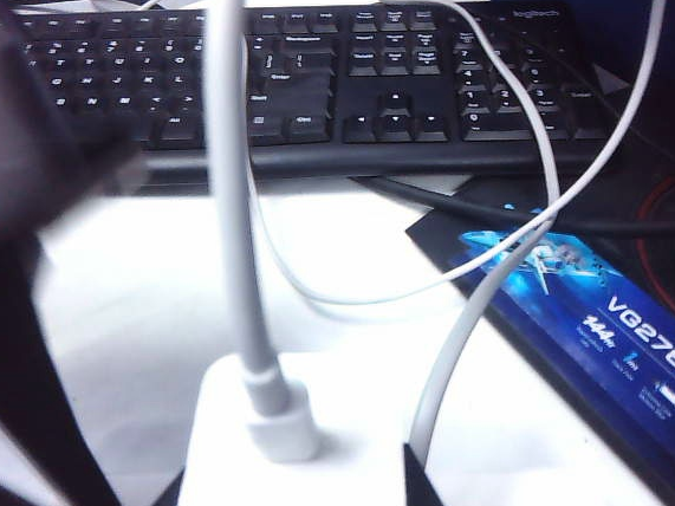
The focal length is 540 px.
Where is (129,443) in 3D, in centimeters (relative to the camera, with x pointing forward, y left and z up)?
(22.5, 8.5, -7.8)

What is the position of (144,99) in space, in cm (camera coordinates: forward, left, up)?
(31.3, 11.0, 8.8)

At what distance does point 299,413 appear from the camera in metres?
0.07

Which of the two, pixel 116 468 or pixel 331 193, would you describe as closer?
pixel 116 468

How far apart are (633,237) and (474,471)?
0.401 feet

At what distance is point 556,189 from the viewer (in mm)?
261

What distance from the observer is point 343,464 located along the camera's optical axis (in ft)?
0.26

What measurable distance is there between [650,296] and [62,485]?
0.24m

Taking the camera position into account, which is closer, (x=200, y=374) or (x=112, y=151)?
(x=112, y=151)

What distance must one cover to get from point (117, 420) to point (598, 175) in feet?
0.86

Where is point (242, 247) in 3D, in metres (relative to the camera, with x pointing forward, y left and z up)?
(0.065, 0.011, 0.001)

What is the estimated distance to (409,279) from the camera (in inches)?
10.43

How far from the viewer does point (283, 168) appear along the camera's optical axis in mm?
291

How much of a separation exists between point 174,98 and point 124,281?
11.1 cm

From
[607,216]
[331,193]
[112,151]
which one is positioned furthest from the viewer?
[331,193]

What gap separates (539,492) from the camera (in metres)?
0.18

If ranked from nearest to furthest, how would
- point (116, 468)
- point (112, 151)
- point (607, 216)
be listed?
point (112, 151)
point (116, 468)
point (607, 216)

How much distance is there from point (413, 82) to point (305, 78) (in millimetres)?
63

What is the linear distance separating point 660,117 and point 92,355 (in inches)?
12.90

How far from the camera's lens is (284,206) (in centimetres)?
29.9

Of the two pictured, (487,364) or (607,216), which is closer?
(487,364)

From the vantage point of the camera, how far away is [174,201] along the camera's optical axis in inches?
12.07

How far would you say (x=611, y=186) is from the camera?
0.28 m
